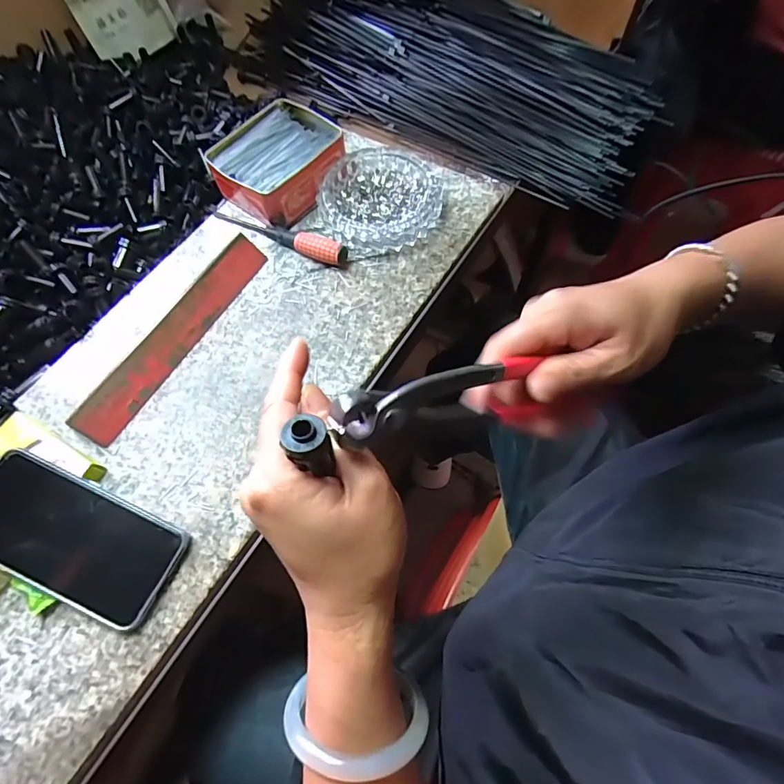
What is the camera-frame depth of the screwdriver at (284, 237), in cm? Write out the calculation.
Edge pixels: (215, 211), (347, 261)
True span across the view ≈ 14.5 cm
Span in pixels = sqrt((347 - 215)^2 + (261 - 211)^2) = 141 px
Focal length ≈ 460 px
Distance = focal length * true span / span in pixels = 460 * 14.5 / 141 = 47.3 cm
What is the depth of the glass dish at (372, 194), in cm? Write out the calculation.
Edge pixels: (316, 200), (444, 200)
True span across the view ≈ 13.1 cm
Span in pixels = 444 - 316 = 128 px
Distance = focal length * true span / span in pixels = 460 * 13.1 / 128 = 47.1 cm
